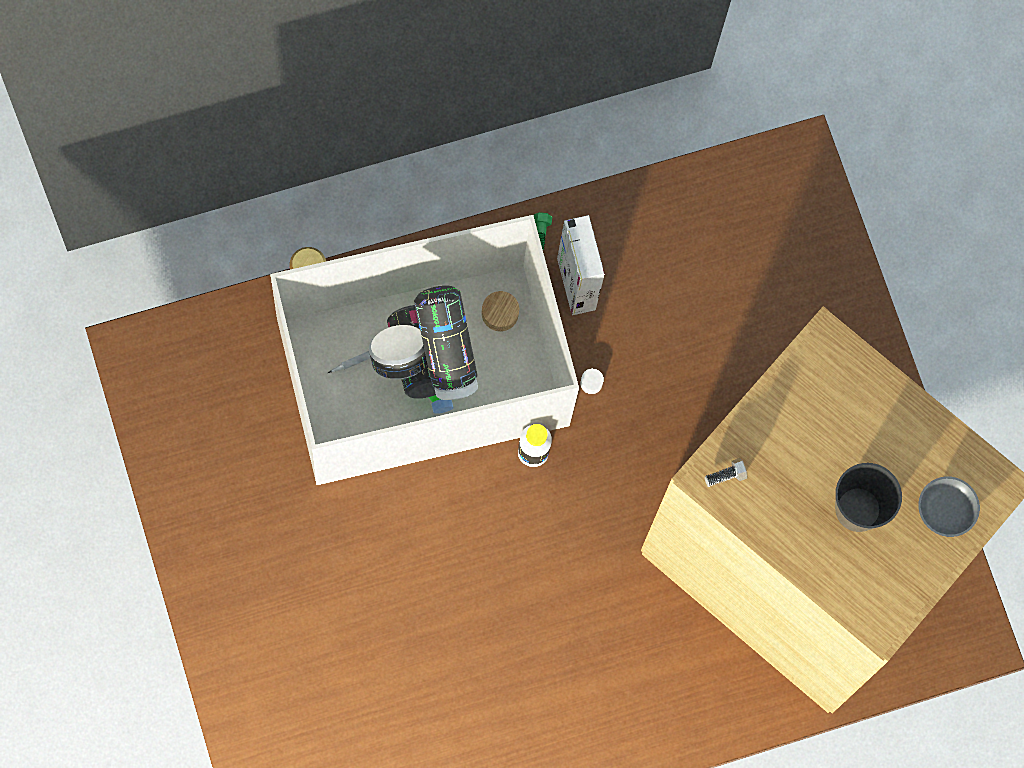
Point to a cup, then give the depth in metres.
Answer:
[867,497], 3.553 metres

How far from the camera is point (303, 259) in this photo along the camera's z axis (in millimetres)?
3953

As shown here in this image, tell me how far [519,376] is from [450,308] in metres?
0.277

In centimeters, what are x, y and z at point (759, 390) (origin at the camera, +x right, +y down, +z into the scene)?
(32.3, 0.8, 358.9)

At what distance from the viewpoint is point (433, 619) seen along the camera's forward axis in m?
3.961

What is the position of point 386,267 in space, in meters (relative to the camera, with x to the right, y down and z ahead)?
(-0.180, -0.167, 3.941)

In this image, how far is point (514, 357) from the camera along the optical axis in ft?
13.333

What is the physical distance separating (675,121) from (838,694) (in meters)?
1.393

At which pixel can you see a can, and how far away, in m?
[398, 352], 3.872 m

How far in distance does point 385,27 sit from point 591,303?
1.856 feet

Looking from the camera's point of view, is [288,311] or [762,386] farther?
[288,311]

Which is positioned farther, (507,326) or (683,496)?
(507,326)

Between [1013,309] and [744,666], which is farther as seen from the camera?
[1013,309]

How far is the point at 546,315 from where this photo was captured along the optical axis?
396.2cm

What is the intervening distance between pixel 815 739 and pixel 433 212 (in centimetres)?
112.1

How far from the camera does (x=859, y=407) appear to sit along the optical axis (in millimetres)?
3588

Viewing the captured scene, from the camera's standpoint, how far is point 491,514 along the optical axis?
4.004 m

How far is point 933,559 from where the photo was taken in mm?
3540

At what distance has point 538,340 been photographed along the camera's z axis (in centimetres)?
407.2
